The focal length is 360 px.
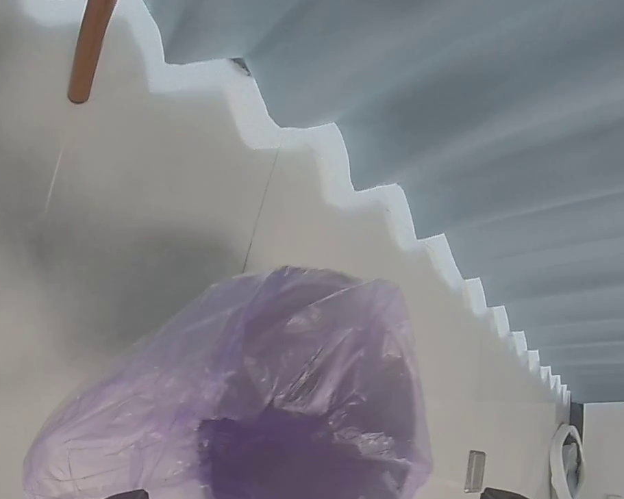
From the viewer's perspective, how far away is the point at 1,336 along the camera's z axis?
27.7cm

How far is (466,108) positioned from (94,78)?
553 millimetres

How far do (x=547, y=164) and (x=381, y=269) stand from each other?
0.386 m

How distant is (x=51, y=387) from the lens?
0.294 meters

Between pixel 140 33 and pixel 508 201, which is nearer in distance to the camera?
pixel 140 33

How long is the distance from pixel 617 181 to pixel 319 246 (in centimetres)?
55.5

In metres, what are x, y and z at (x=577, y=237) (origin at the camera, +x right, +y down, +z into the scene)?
(0.589, -0.051, 0.689)

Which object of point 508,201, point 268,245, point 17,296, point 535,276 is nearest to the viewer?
point 17,296

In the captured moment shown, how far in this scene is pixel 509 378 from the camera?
103.4 cm

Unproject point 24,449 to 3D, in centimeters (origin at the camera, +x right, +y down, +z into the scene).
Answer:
(-29.4, 18.6, 25.4)

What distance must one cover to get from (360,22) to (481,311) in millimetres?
829

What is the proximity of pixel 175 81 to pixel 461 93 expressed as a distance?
0.442 meters

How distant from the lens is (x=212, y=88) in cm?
55.6

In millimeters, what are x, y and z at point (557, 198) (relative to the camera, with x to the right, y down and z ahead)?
(469, -115, 612)

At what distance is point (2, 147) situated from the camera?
0.324m

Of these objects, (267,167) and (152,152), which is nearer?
(152,152)

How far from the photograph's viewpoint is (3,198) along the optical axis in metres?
0.314

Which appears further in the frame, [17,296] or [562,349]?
[562,349]

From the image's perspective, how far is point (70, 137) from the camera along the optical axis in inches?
15.06

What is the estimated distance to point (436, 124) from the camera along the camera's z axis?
597 millimetres

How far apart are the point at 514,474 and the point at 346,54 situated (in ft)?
4.229

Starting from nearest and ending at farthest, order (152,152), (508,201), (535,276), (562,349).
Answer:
(152,152)
(508,201)
(535,276)
(562,349)

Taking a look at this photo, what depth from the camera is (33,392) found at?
28.0 cm
